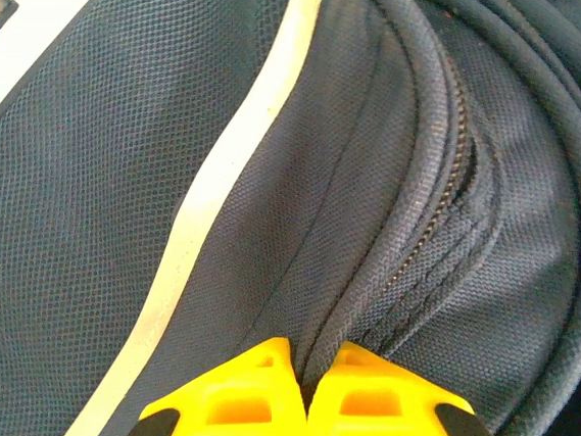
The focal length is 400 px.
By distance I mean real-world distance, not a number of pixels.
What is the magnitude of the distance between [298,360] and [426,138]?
0.050 metres

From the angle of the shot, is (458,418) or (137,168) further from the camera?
(137,168)

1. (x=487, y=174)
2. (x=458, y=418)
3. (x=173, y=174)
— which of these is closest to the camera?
(x=458, y=418)

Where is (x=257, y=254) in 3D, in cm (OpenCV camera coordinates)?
(-0.9, 1.0, 11.2)

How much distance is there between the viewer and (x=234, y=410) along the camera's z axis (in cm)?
7.3

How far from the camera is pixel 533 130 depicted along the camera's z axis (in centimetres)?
10.0

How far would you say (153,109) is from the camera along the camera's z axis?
0.410 feet

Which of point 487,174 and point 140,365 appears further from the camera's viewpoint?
point 140,365

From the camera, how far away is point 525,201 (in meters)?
0.096

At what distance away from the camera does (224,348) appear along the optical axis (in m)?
0.117

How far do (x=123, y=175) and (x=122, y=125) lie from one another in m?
0.016

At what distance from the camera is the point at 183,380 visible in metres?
0.123

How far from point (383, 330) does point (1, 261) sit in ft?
0.405

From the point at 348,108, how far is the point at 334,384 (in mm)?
59

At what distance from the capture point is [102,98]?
13.3 centimetres

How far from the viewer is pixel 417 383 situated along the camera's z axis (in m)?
0.070

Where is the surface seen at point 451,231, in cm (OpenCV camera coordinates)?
(3.4, 0.3, 8.4)

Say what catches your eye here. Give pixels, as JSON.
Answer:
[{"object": "closed zipper", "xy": [453, 174]}]
